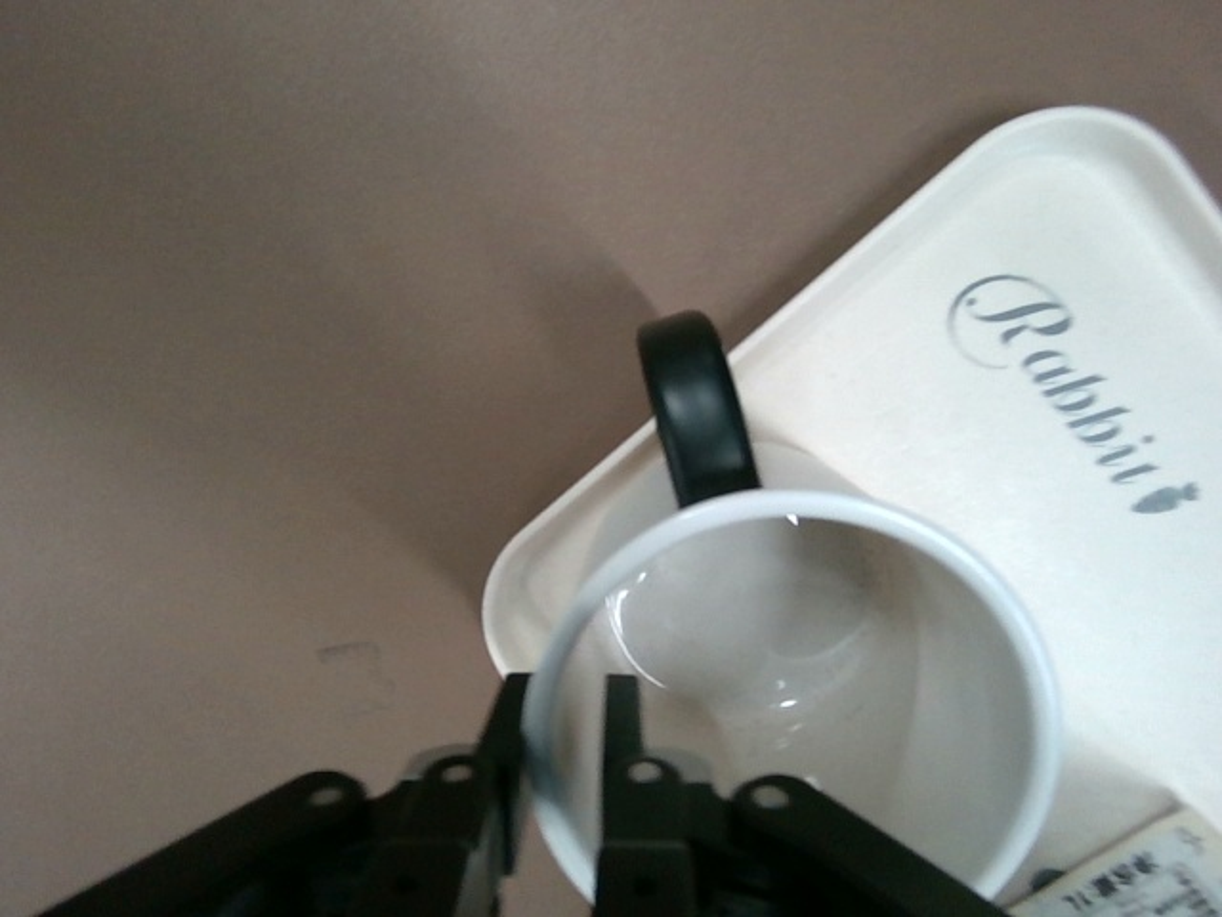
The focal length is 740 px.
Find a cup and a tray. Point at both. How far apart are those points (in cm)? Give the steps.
Cup: pixel (812, 635), depth ≈ 20.8 cm
Tray: pixel (1003, 363), depth ≈ 19.6 cm
Difference across the image ≈ 8.9 cm
Depth difference = 20.8 - 19.6 = 1.2 cm
Distance = √(difference across the image² + depth difference²) = √(8.9² + 1.2²) = 9.0 cm
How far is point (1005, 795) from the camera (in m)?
0.123
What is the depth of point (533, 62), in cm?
19.3
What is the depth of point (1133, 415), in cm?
19.7
